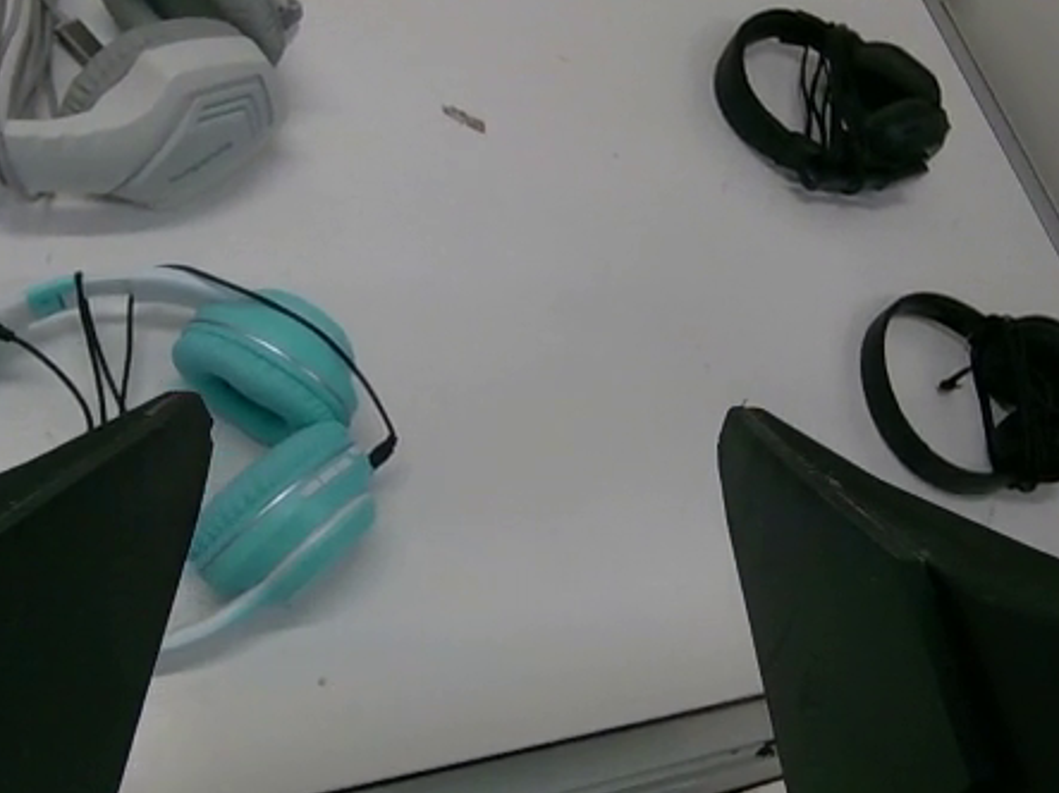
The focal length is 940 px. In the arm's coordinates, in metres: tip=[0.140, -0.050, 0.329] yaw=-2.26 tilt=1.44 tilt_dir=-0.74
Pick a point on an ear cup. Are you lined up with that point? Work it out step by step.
Ear cup: at (288, 505)
Spot straight below the gripper: (205, 710)
Gap right in the picture ≈ 0.013 m
Gap up in the picture ≈ 0.072 m
Picture right, in the arm's axes = (cos(yaw), sin(yaw)) = (cos(-2.26), sin(-2.26)) = (-0.636, -0.772)
Picture up, in the arm's axes = (-sin(yaw), cos(yaw)) = (0.772, -0.636)
Move = gap right · picture right + gap up · picture up = 0.013 · (-0.636, -0.772) + 0.072 · (0.772, -0.636) = (0.047, -0.056) m
Target = tip + move = (0.140, -0.050) + (0.047, -0.056) = (0.187, -0.106) m
Distance to move = √(0.047² + (-0.056)²) = 0.073 m
Lined up (within 0.02 m)? 0.073 ≥ 0.02, so no
